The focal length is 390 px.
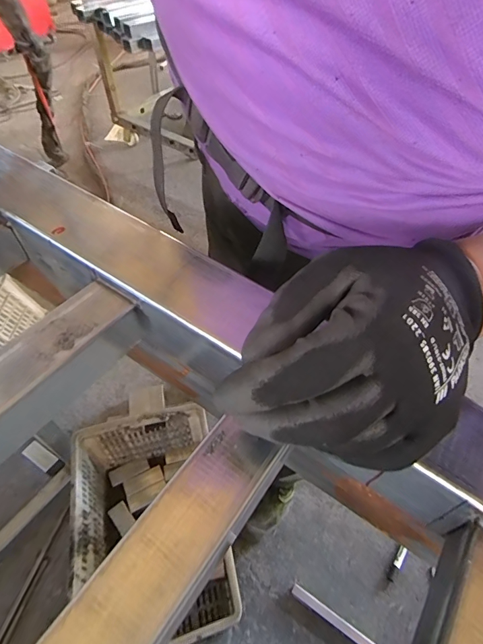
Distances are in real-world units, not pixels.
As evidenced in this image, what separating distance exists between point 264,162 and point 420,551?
0.28m

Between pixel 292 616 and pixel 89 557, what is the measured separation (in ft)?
1.50

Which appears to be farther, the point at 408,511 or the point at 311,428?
the point at 408,511

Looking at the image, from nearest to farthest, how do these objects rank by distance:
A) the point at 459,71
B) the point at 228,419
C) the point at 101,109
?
the point at 459,71, the point at 228,419, the point at 101,109

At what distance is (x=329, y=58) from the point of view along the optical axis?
0.560 feet

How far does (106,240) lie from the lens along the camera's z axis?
808 mm

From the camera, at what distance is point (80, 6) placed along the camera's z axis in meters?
1.33

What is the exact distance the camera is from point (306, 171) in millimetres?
238

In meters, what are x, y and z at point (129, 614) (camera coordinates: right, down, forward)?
(-0.047, 0.127, 0.175)

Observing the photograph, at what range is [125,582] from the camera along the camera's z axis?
0.18m

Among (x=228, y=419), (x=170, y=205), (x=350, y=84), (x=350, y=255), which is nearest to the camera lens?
(x=350, y=84)

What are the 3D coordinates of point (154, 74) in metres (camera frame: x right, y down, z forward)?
(-0.453, -1.327, 2.121)

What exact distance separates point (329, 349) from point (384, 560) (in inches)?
38.01

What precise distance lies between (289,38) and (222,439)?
20.4 cm

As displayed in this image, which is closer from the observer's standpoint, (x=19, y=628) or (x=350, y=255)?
(x=350, y=255)

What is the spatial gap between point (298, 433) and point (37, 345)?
181 mm

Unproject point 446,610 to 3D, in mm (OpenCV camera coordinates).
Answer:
(96, 134, 172)

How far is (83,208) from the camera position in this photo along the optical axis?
2.643 ft

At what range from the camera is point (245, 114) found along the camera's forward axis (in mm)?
230

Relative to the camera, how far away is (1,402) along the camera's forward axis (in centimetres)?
23.7

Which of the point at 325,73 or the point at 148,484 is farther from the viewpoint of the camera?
the point at 148,484

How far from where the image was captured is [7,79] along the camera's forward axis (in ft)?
6.96

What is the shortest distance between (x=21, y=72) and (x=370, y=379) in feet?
8.80
